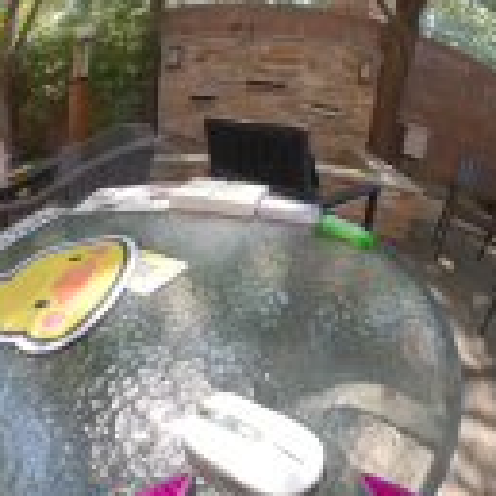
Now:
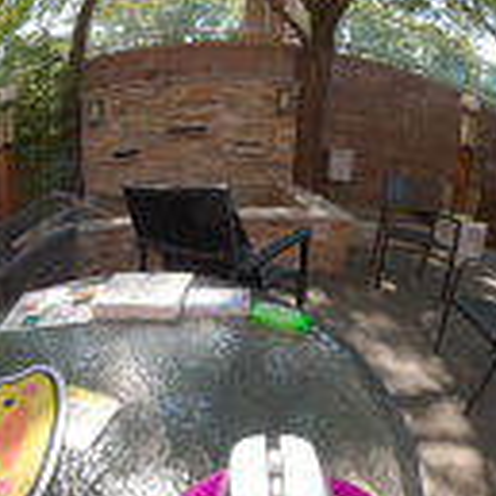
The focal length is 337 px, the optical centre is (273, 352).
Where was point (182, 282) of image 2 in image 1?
[258, 191]
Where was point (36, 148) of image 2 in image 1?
[112, 83]
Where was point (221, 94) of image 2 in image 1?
[303, 55]
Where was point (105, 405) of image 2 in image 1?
[173, 265]
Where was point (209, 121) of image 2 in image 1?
[290, 78]
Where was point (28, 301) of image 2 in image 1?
[104, 193]
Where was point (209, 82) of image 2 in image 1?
[292, 43]
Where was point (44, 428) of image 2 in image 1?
[108, 277]
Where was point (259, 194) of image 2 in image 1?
[332, 155]
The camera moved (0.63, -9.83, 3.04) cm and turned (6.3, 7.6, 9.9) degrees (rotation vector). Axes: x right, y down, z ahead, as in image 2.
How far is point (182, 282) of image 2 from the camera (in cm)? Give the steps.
Match in image 1: (258, 191)
Lens distortion: too large to triangulate
Depth: about 56.0 cm
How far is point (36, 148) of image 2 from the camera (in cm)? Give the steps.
Match in image 1: (112, 83)
Lens distortion: too large to triangulate
Depth: about 232.4 cm
